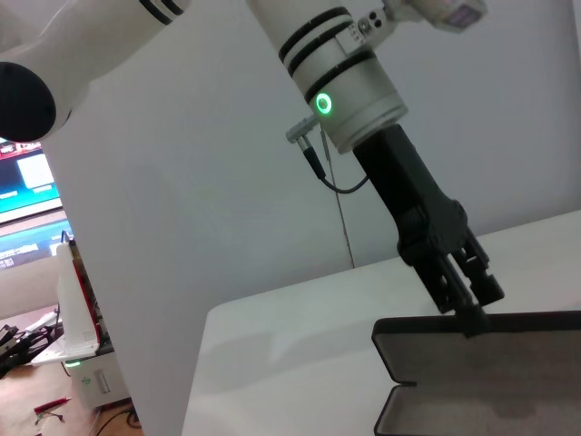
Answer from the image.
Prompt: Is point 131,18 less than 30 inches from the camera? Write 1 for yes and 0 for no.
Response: 1

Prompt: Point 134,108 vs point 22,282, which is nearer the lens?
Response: point 134,108

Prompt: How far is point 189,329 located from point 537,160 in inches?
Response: approximately 22.4 inches

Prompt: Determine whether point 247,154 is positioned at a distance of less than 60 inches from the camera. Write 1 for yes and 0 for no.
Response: 1

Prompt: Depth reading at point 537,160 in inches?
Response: approximately 31.7 inches

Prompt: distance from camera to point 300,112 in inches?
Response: approximately 29.6 inches

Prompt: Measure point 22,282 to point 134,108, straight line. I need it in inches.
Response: approximately 136.9 inches

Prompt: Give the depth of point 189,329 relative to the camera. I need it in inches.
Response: approximately 32.3 inches

